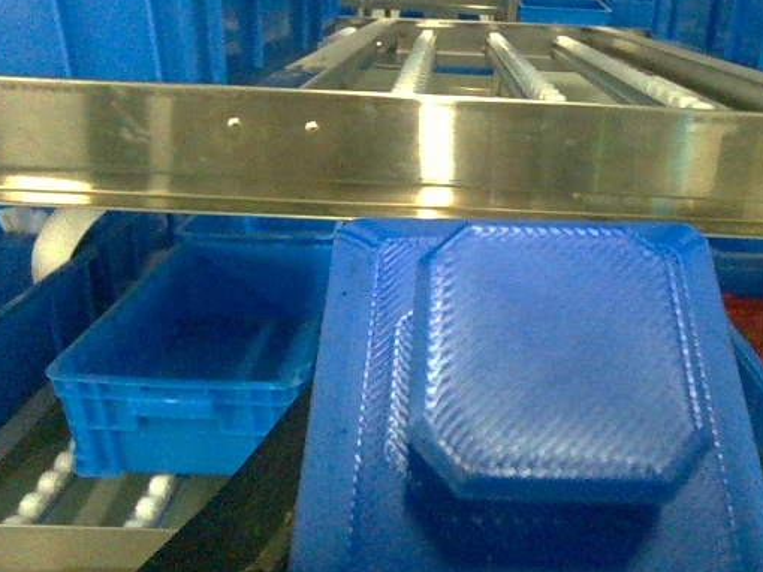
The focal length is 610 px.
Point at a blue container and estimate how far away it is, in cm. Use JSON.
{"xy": [472, 358], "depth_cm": 6.3}
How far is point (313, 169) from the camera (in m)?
0.458
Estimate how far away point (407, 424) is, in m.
0.062
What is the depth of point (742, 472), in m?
0.062
